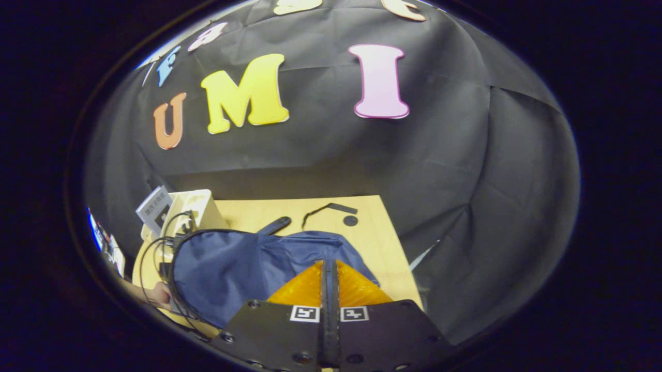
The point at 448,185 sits fifty-five centimetres from the camera.
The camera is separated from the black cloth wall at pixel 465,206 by fifty-seven centimetres.
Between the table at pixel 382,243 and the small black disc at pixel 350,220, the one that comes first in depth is the table.
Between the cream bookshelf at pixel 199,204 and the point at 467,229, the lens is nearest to the cream bookshelf at pixel 199,204.
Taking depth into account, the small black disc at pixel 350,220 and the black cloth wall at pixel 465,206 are fifty-two centimetres apart.
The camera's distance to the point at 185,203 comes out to forty-five centimetres.
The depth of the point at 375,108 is forty-three centimetres.
